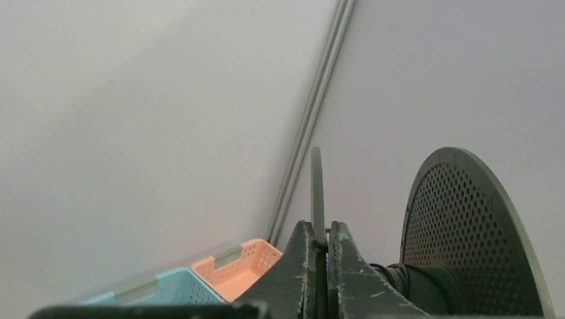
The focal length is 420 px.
What depth does the camera see the spot at pixel (4, 190) at (cm)?
Approximately 57.1 centimeters.
Could you estimate how far the spot at pixel (349, 224) is from the camera (cm)?
Approximately 102.1 centimeters.
is the spot at pixel (177, 176) further away than 140 centimeters from cam
No.
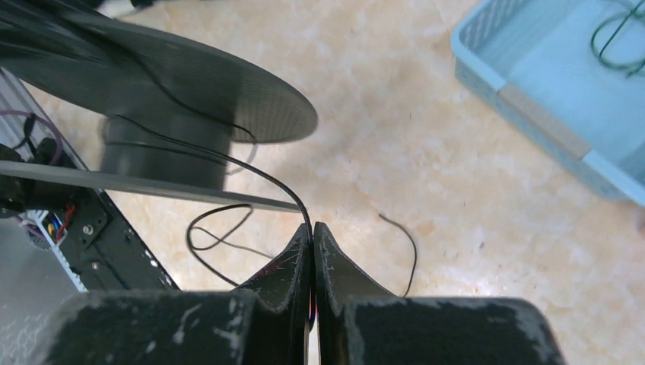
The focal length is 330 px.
What depth does the camera see the spot at pixel (369, 190) at (cm)?
Approximately 37.6 centimeters.
Could you estimate how far the spot at pixel (124, 110) is from the camera (cm)?
Approximately 18.4 centimeters.
is the spot at pixel (491, 16) further away than 60 centimeters from cam
No.
